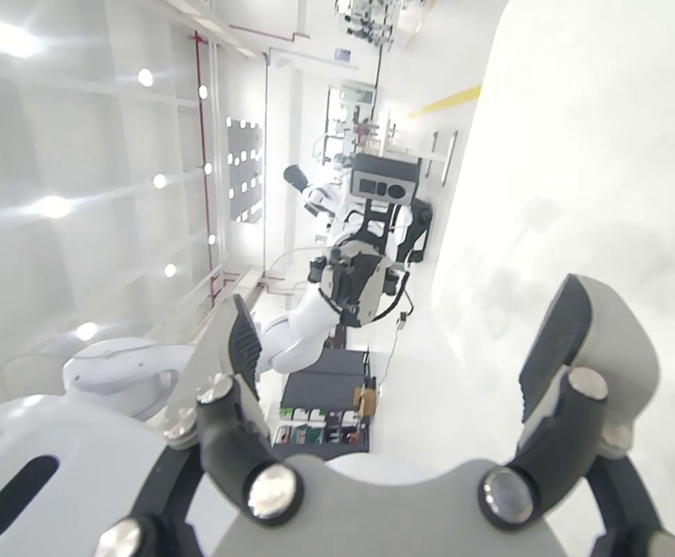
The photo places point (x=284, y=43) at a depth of 6.46 meters.
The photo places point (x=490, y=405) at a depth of 0.38 meters.
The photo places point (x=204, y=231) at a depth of 7.40 meters.
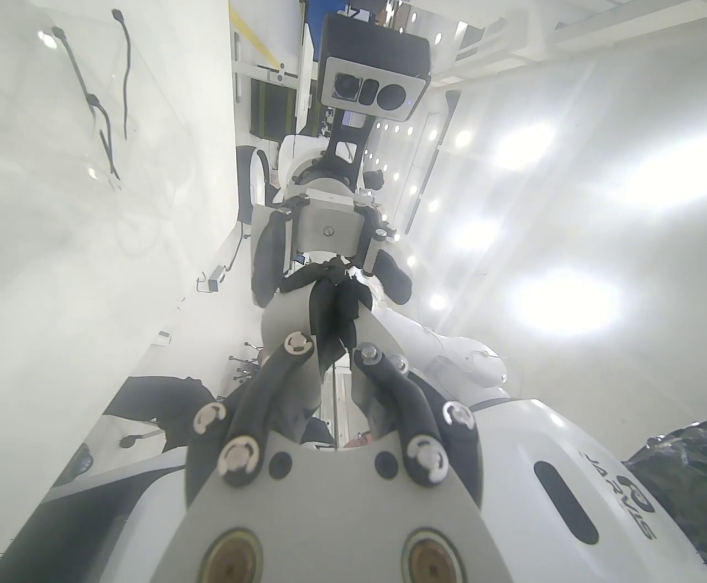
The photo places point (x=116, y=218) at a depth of 0.22 meters.
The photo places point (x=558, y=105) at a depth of 3.87 meters.
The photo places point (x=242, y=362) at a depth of 4.11 meters.
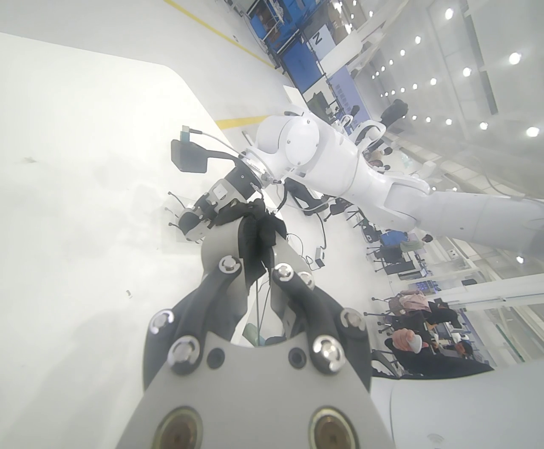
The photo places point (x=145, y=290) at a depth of 0.28 meters.
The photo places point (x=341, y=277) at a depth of 2.97 meters.
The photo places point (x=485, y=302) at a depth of 4.03 meters.
